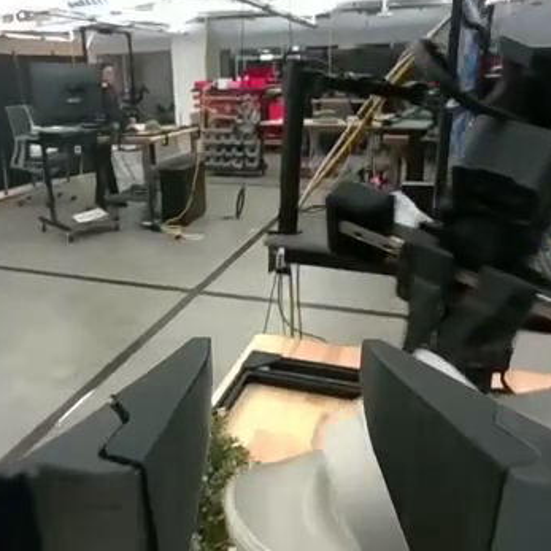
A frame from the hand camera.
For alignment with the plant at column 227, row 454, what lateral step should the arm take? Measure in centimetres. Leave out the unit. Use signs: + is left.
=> +2.4
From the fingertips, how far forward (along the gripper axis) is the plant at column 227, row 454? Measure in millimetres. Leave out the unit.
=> 302
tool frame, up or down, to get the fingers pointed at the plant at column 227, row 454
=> down
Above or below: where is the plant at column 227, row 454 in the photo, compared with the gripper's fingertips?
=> below
